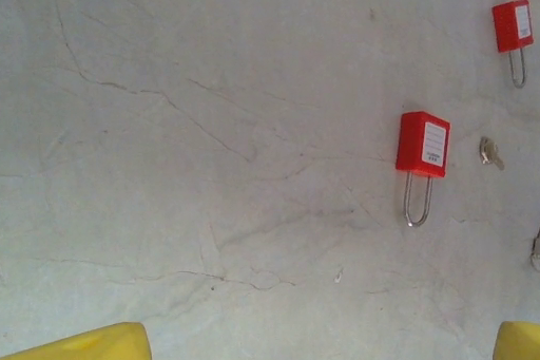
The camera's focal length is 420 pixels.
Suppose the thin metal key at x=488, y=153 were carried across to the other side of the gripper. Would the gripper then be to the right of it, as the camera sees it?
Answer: yes
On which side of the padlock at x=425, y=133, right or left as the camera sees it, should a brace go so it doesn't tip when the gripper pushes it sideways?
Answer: right
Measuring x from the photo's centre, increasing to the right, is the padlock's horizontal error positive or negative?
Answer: positive
